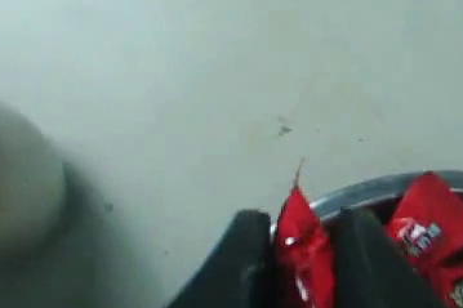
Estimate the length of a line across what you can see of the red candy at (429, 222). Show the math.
Physical size: about 2.5 cm
Endpoints: (404, 197), (458, 251)
Size in pixels = sqrt((458 - 404)^2 + (251 - 197)^2) = 76 px
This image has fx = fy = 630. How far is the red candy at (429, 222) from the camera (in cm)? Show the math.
Depth = focal length * physical size / size in pixels = 630 * 2.5 / 76 = 20.7 cm
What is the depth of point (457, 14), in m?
0.287
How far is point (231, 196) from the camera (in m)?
0.260
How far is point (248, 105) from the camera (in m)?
0.271
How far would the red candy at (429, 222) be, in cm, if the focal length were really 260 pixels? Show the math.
Depth = focal length * physical size / size in pixels = 260 * 2.5 / 76 = 8.6 cm
